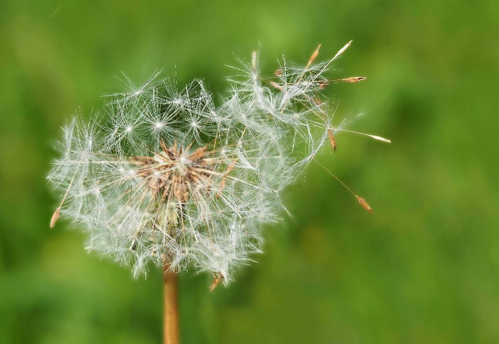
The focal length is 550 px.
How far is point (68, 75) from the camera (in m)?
0.12
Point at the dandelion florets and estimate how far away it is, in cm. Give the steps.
Position in the image: (191, 168)
Opposite edges: (51, 225), (326, 110)
Span in pixels = sqrt((326 - 51)^2 + (225 - 110)^2) = 298 px
True span: about 4.9 cm
Depth = focal length * true span / span in pixels = 550 * 4.9 / 298 = 9.0 cm
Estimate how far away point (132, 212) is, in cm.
8.8
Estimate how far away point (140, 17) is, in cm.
11.9
